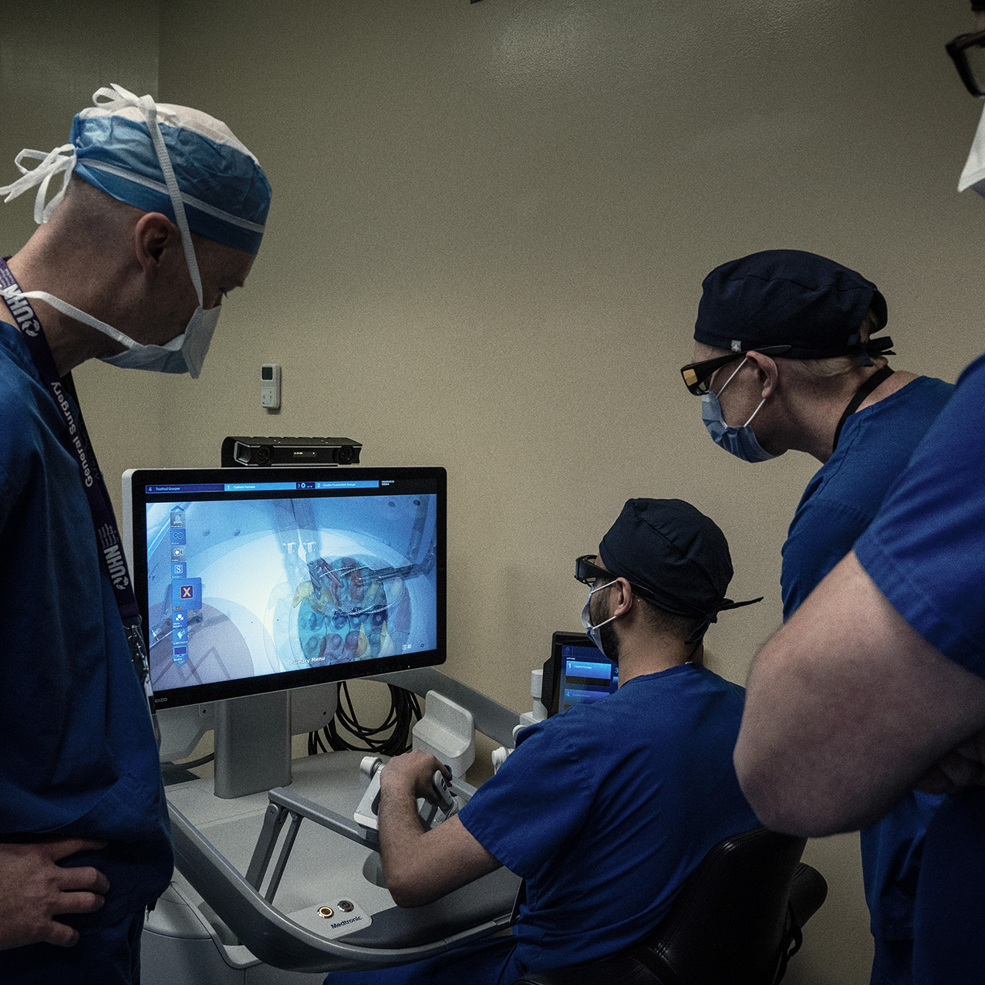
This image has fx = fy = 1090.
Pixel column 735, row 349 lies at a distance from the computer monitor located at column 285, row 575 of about 0.80 meters.
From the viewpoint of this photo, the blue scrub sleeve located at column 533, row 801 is 1.37 meters away.
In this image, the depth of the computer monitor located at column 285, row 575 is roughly 1.77 meters.
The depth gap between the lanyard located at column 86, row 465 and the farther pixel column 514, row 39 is 1.07 meters.
